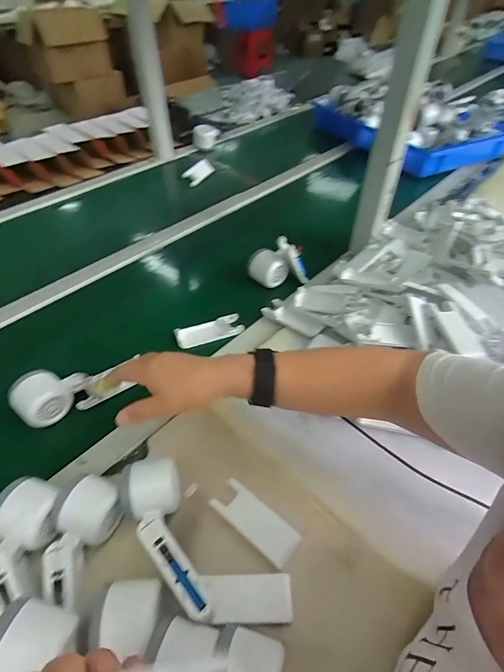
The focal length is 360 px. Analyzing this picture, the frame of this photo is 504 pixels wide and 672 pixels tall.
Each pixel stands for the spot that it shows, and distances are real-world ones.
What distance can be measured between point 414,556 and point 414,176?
90.3cm

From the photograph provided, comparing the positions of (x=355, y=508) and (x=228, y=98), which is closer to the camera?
(x=355, y=508)

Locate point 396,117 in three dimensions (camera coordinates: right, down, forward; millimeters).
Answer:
(399, -603, 1002)

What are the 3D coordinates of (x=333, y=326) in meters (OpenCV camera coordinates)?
(0.125, -0.014, 0.558)

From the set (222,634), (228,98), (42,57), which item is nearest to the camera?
(222,634)

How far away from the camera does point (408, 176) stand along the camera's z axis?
0.953 m

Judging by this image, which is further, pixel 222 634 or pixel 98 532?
pixel 98 532

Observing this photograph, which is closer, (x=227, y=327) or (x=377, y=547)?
(x=377, y=547)

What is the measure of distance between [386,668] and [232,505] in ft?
0.644

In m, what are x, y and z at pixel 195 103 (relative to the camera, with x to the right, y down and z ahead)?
(-0.216, -0.892, 1.394)

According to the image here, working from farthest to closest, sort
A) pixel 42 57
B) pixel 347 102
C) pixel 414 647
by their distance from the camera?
pixel 42 57 > pixel 347 102 > pixel 414 647

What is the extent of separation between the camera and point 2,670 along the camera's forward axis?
0.858 ft

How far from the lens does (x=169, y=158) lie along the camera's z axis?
1.012 metres

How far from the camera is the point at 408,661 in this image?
9.88 inches

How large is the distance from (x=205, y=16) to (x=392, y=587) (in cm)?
290.1

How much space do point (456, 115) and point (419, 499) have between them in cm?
110.6

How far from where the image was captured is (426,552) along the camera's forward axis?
0.377 m

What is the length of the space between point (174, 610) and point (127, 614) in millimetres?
41

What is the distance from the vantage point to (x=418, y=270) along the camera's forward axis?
1.979 feet

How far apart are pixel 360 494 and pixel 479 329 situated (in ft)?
0.947

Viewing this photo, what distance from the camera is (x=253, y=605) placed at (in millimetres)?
344

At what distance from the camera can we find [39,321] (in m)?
0.583

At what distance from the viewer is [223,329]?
0.604 meters
